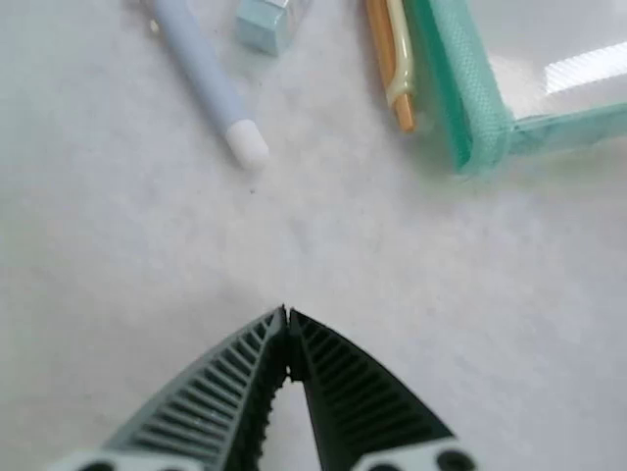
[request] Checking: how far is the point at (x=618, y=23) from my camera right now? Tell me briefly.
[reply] Depth: 190 millimeters.
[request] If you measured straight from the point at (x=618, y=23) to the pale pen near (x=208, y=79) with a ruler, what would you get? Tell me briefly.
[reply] About 177 millimeters apart.
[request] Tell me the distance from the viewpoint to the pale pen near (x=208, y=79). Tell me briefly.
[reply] Depth: 177 millimeters.
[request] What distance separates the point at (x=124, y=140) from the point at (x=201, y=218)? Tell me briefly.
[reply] Just about 47 millimeters.
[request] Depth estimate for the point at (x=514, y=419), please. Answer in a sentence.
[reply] Its depth is about 169 millimeters.
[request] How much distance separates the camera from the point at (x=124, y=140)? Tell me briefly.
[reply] Roughly 188 millimeters.
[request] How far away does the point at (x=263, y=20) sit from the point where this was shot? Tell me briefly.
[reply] Close to 177 millimeters.
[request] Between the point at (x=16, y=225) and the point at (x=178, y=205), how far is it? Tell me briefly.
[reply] ~67 millimeters
